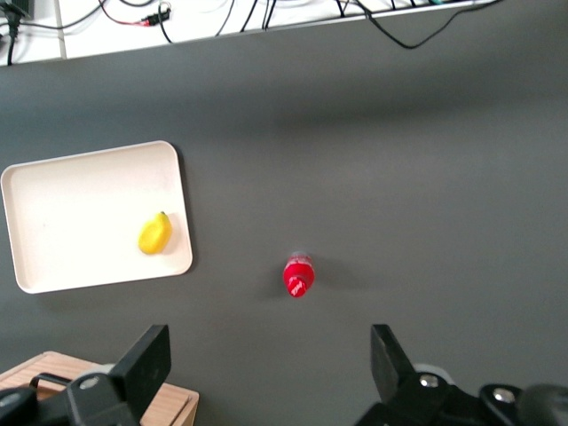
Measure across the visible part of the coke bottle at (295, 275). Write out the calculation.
True span ≈ 5.5 cm
Opposite edges: (282, 275), (314, 275)
Span in pixels = 314 - 282 = 32 px
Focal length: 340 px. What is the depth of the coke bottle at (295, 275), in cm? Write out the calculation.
Depth = focal length × true span / span in pixels = 340 × 5.5 / 32 = 58.4 cm
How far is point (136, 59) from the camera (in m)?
0.679
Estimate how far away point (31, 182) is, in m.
0.699
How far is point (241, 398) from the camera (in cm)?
69.0
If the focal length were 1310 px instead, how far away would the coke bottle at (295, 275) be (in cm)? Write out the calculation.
Depth = focal length × true span / span in pixels = 1310 × 5.5 / 32 = 225.2 cm
